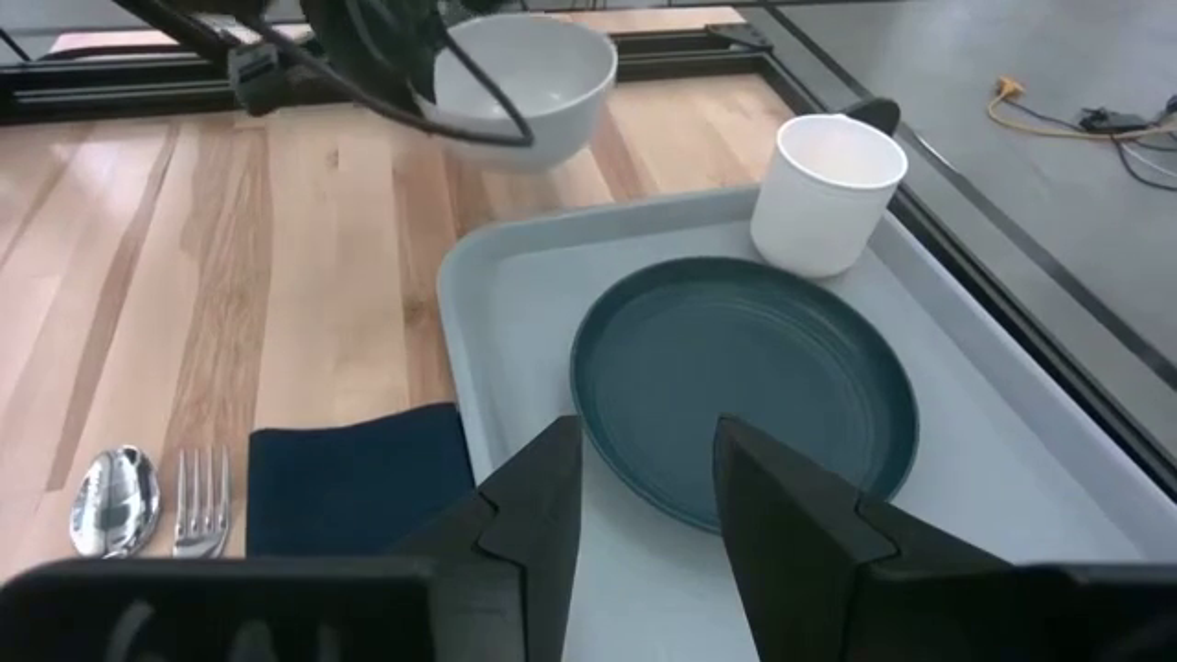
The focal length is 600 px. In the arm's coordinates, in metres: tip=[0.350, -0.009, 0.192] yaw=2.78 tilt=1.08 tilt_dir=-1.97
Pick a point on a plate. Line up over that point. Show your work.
Plate: at (745, 387)
Spot straight below the gripper: below the picture
Offset right in the picture: about 0.098 m
Offset up in the picture: about 0.162 m
Picture right, in the arm's axes = (cos(yaw), sin(yaw)) = (cos(2.78), sin(2.78)) = (-0.935, 0.354)
Picture up, in the arm's axes = (-sin(yaw), cos(yaw)) = (-0.354, -0.935)
Move = offset right * picture right + offset up * picture up = 0.098 * (-0.935, 0.354) + 0.162 * (-0.354, -0.935) = (-0.149, -0.117) m
Target = tip + move = (0.350, -0.009) + (-0.149, -0.117) = (0.201, -0.126) m
Length of the move = sqrt((-0.149)^2 + (-0.117)^2) = 0.189 m
Lined up already (within 0.02 m)? 0.189 >= 0.02, so no
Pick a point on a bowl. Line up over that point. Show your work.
Bowl: at (534, 85)
Spot straight below the gripper: below the picture
Offset right in the picture: about -0.050 m
Offset up in the picture: about 0.404 m
Picture right, in the arm's axes = (cos(yaw), sin(yaw)) = (cos(2.78), sin(2.78)) = (-0.935, 0.354)
Picture up, in the arm's axes = (-sin(yaw), cos(yaw)) = (-0.354, -0.935)
Move = offset right * picture right + offset up * picture up = -0.050 * (-0.935, 0.354) + 0.404 * (-0.354, -0.935) = (-0.096, -0.395) m
Target = tip + move = (0.350, -0.009) + (-0.096, -0.395) = (0.254, -0.404) m
Length of the move = sqrt((-0.096)^2 + (-0.395)^2) = 0.406 m
Lined up already (within 0.02 m)? 0.406 >= 0.02, so no
